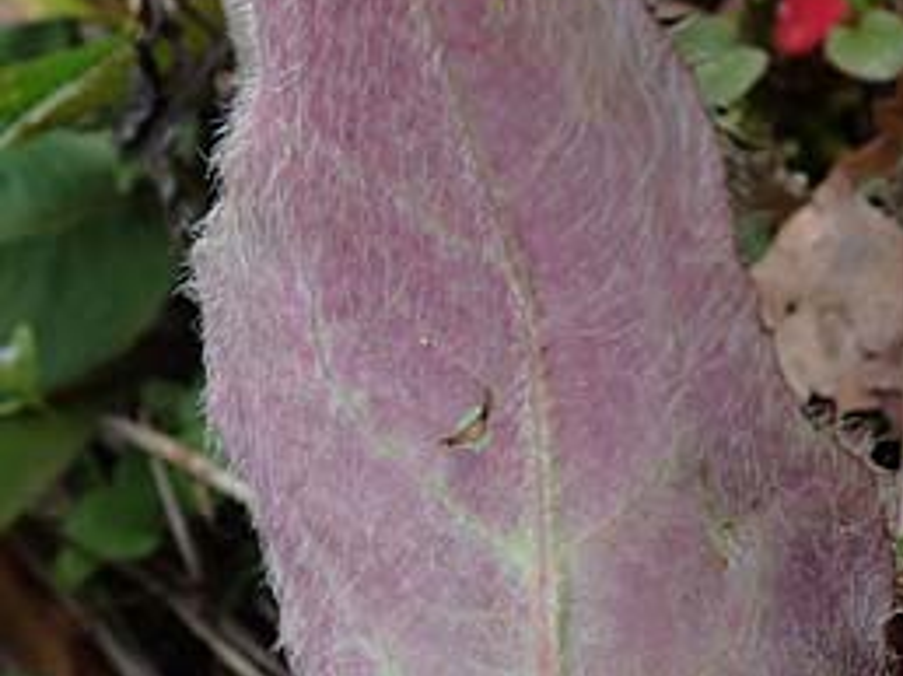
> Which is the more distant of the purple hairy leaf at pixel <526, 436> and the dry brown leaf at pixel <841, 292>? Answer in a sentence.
Of the purple hairy leaf at pixel <526, 436> and the dry brown leaf at pixel <841, 292>, the one farther from the camera is the dry brown leaf.
